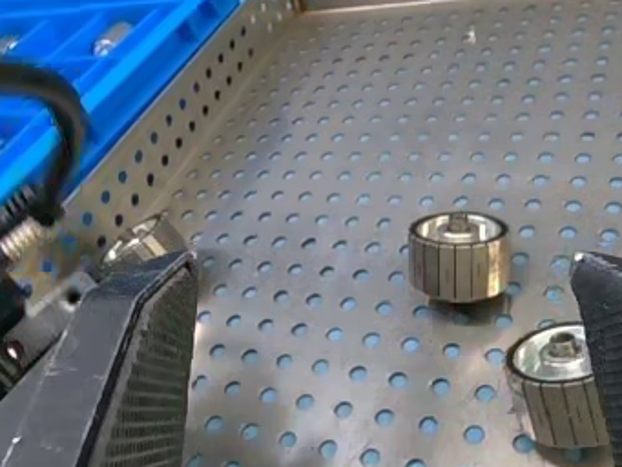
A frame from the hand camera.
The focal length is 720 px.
Q: How far apart, point to point, are the blue tray seen at [68, 22] and the short ribbed silver-grey metal roller seen at [462, 254] in m?
A: 0.370 metres.
Q: What depth would a depth sensor at the camera report for the blue tray seen at [68, 22] in m?
A: 0.502 metres.
Q: I'm about to grab the short ribbed silver-grey metal roller seen at [462, 254]. How wide is it in m?
A: 0.034 metres.
Q: How far is the short ribbed silver-grey metal roller seen at [462, 254] from me, looking through this camera in m?
A: 0.242 metres.
